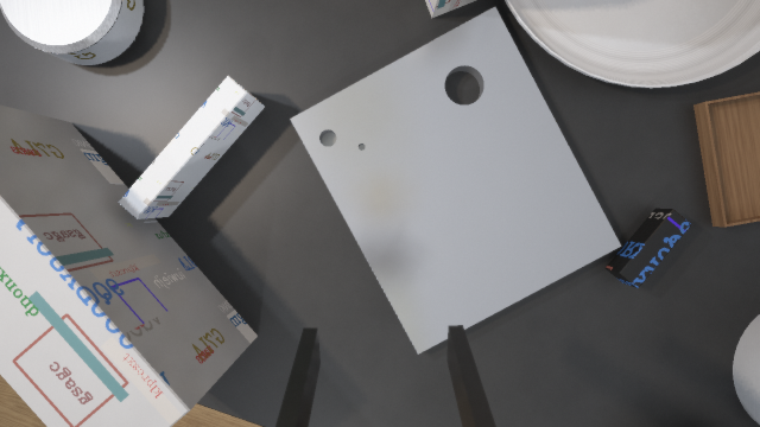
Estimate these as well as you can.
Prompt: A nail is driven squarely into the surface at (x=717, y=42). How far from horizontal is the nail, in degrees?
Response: 75 deg

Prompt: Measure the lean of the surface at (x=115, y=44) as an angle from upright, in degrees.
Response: 0 deg

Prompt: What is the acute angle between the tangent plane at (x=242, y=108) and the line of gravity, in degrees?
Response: 1 deg

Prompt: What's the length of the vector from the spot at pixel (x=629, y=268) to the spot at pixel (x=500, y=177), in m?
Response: 0.11 meters

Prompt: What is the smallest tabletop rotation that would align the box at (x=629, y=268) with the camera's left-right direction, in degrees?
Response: 51 deg

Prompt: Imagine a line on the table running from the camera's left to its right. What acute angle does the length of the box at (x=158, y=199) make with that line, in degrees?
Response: 48 deg

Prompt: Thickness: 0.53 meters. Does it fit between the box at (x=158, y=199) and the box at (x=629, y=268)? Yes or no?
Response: no

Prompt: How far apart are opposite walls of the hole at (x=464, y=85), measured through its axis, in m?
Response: 0.03 meters

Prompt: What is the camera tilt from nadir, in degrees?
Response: 2 deg

